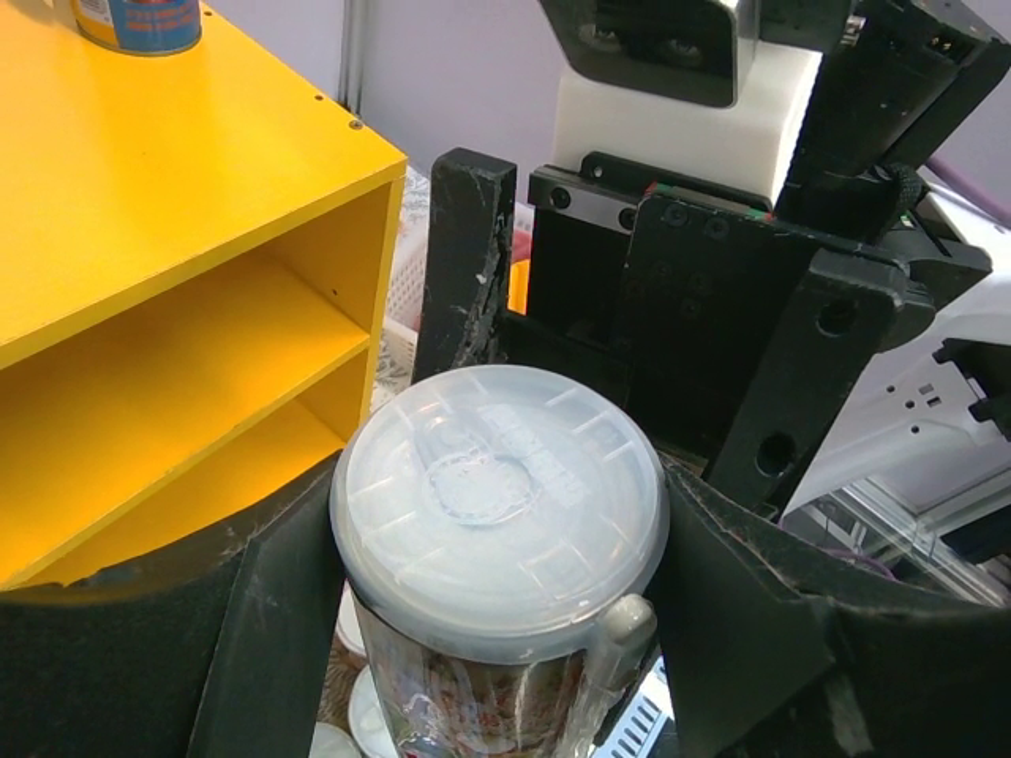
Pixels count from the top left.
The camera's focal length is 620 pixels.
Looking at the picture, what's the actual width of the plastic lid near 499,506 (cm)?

Around 6.1 centimetres.

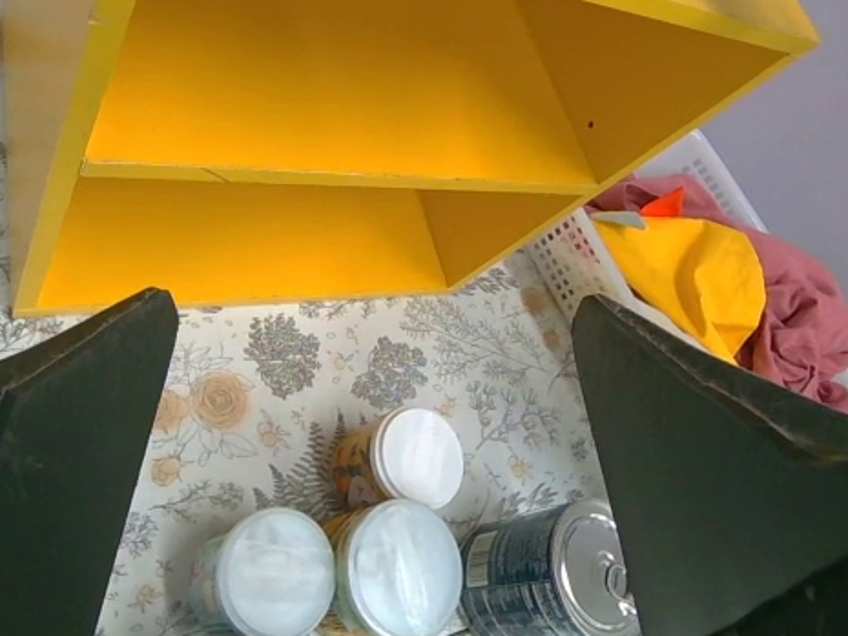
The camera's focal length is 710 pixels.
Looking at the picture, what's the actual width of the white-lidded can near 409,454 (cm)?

Around 5.3 centimetres.

